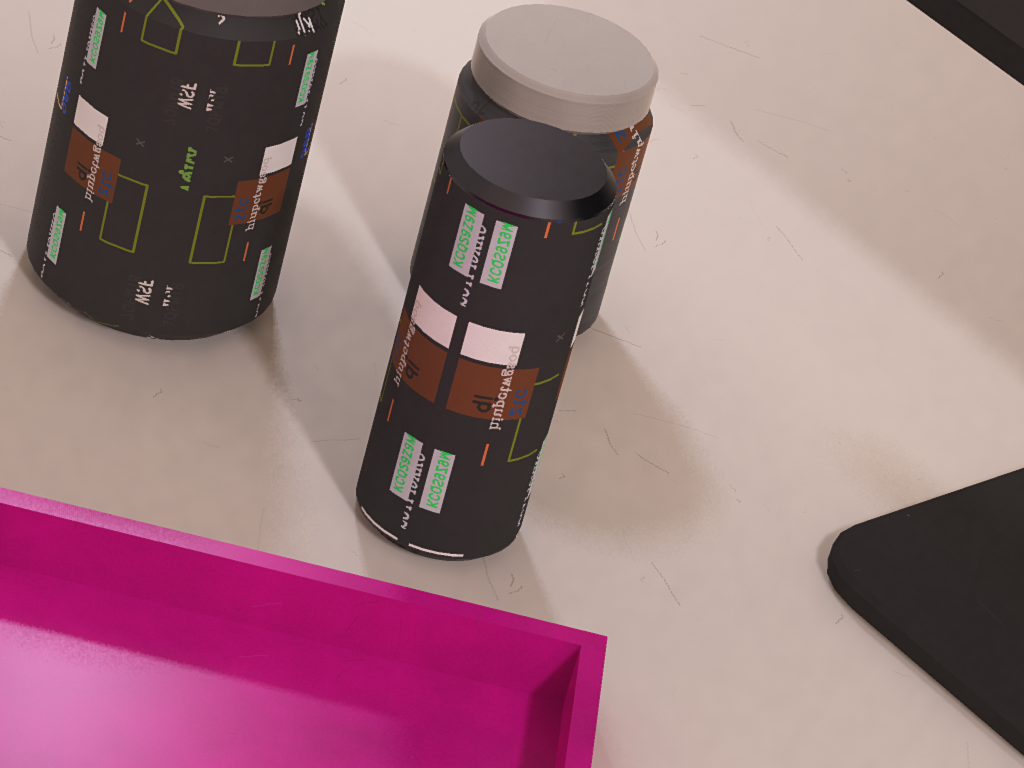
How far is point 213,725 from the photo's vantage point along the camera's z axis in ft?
3.93

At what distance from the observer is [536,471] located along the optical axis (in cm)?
129.7

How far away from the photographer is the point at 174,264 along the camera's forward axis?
1.34 m

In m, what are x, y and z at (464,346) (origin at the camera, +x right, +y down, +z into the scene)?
(-0.014, -0.011, 1.249)

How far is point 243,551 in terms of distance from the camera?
48.58 inches

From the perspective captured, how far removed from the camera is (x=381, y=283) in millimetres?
1420

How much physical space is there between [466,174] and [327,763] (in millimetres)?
177

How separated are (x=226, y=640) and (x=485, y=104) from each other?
225 mm

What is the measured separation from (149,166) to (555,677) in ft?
0.70

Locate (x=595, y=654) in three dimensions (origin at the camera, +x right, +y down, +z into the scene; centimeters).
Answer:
(2.5, 8.0, 123.2)

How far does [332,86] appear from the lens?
1522mm

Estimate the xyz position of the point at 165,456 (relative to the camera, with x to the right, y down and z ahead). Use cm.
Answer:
(-10.8, 2.3, 130.8)

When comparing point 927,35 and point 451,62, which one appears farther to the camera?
point 927,35

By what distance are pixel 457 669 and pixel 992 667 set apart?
0.17m

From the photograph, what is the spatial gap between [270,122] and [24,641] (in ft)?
0.66

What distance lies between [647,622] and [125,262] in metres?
0.20

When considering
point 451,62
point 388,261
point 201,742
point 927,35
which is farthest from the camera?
point 927,35

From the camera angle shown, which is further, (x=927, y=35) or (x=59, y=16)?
(x=927, y=35)

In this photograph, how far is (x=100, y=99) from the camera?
1.32 metres

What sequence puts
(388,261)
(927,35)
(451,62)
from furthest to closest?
(927,35)
(451,62)
(388,261)

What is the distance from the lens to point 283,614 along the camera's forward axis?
1238 millimetres

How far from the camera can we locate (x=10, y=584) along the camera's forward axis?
48.48 inches

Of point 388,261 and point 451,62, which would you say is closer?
point 388,261
